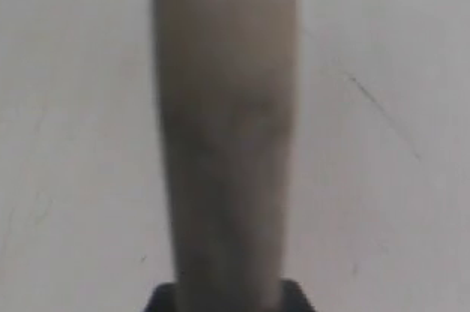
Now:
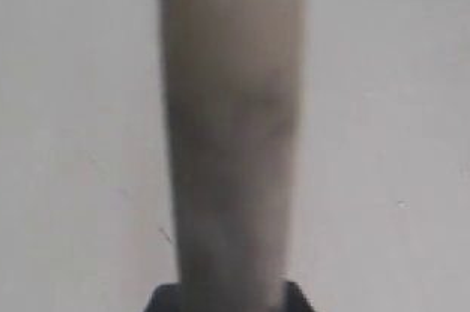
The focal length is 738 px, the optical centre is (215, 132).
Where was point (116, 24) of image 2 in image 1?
out of view
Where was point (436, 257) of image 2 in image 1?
out of view
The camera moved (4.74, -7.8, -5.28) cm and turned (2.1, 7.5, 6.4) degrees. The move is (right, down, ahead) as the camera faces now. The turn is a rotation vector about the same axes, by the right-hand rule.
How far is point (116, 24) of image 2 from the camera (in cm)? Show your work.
Same point in image 1: out of view, so can't triangulate
Depth by eye ≈ 59.4 cm
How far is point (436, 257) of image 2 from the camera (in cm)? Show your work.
Same point in image 1: out of view, so can't triangulate
Depth by eye ≈ 44.3 cm
